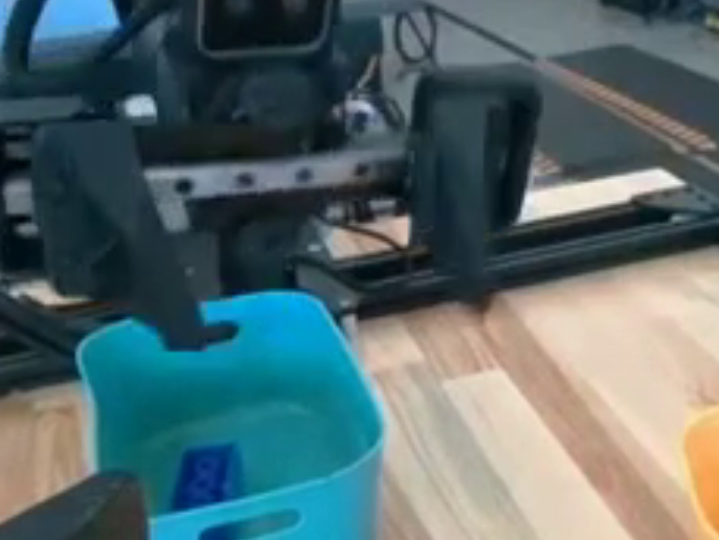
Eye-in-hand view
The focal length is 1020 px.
Q1. how far past the point at [390, 463] is the point at [566, 158], depth-wise
A: 13 inches
B: 53 inches
C: 26 inches
D: 110 inches
A1. D

Q2. What depth would a depth sensor at the camera report for the point at [714, 48]?
A: 177 inches
B: 124 inches
A2. A

Q3. How much distance separates the camera from the point at [594, 469]?
A: 22 inches
B: 3 inches
C: 6 inches
D: 12 inches
A3. A

Q4. ok so the point at [623, 108] and the point at [660, 450], which one is further away from the camera in this shot
A: the point at [623, 108]
B: the point at [660, 450]
A4. A

Q5. Looking at this photo, what's the depth of the point at [403, 510]?
A: 13 inches
B: 38 inches
C: 22 inches
A5. C

